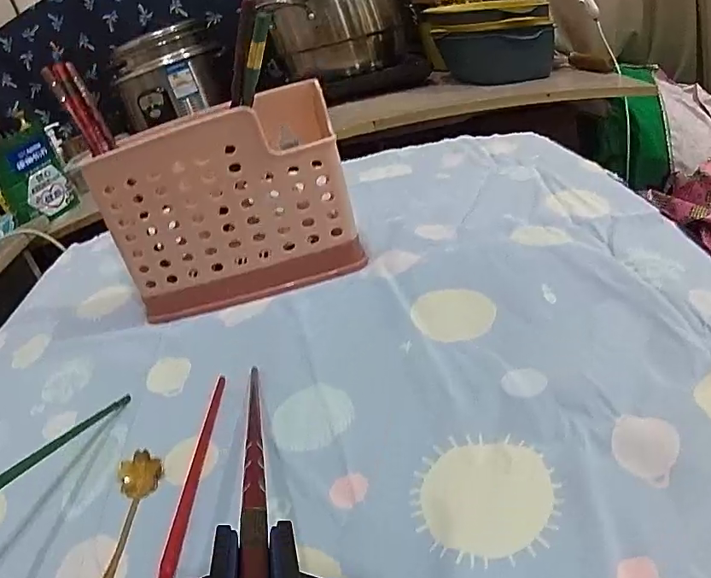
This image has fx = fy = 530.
Measured from the camera, pixel (382, 485) is 0.229m away.
Taking pixel (466, 539) as the reference, pixel (286, 434) is farther away by 0.074m.
Measured in 3D, the distance from pixel (99, 316) to pixel (465, 543) is 0.384m.
